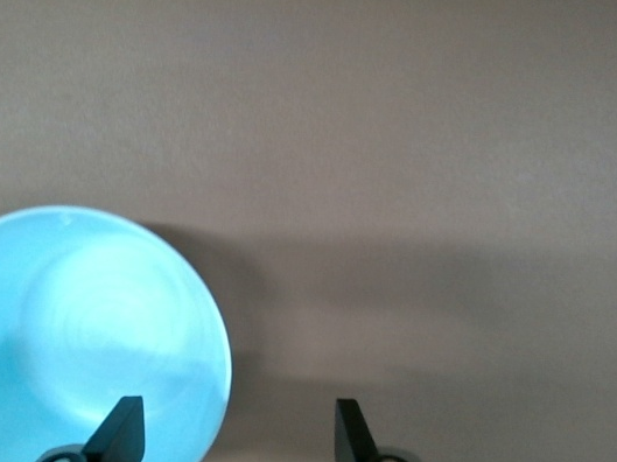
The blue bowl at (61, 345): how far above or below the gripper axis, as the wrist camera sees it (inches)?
0.5 up
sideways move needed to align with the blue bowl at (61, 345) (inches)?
3.3 to the left
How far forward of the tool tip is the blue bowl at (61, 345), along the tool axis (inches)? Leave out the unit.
1.6
